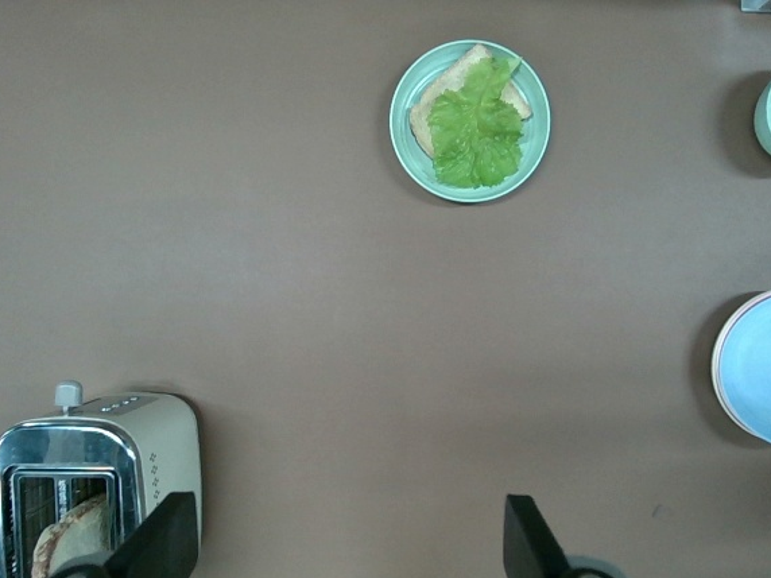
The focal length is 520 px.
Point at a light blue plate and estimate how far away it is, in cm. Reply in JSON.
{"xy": [760, 363], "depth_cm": 65.5}
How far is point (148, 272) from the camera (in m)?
0.667
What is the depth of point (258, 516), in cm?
68.3
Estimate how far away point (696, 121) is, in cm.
65.5
